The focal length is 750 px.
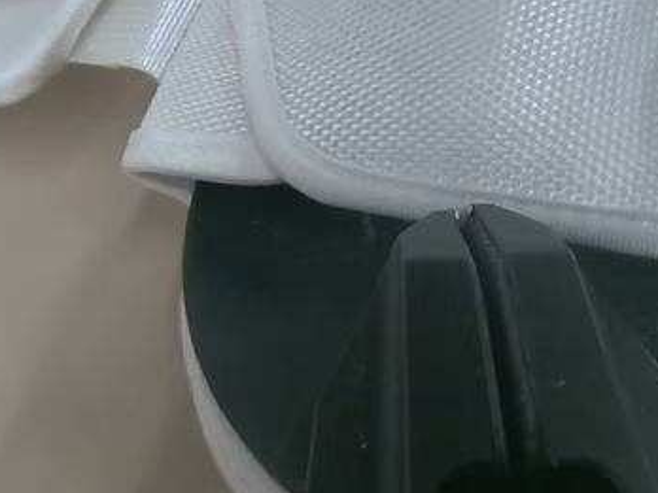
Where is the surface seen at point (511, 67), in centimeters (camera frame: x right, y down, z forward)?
(2.7, -2.7, 10.9)

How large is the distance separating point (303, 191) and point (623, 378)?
63 millimetres

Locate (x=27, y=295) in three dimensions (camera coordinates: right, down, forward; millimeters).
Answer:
(-64, 10, 167)

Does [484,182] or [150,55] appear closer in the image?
[484,182]

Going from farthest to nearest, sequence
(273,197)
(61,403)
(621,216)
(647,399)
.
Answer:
(61,403)
(273,197)
(621,216)
(647,399)

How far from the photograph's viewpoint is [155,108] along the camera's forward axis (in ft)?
0.44

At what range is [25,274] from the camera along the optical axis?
17.1 cm

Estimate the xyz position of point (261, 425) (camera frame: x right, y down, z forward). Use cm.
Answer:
(-0.9, 2.4, 10.5)

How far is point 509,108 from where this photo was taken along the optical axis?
0.347ft

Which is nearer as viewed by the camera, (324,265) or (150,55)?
(324,265)

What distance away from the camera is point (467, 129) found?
0.349 ft

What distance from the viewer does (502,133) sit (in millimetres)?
105

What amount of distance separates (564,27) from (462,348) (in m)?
0.07

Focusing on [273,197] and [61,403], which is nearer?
[273,197]

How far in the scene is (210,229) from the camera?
12.4 centimetres

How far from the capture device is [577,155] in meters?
0.10

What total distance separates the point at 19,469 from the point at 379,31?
0.10 m

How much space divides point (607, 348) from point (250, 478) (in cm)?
5.7

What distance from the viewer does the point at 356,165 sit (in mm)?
110

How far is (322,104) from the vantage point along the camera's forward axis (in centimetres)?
11.6

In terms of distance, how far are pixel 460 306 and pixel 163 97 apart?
85 mm

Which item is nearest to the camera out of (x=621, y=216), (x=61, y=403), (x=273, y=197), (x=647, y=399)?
(x=647, y=399)

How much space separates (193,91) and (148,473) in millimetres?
66
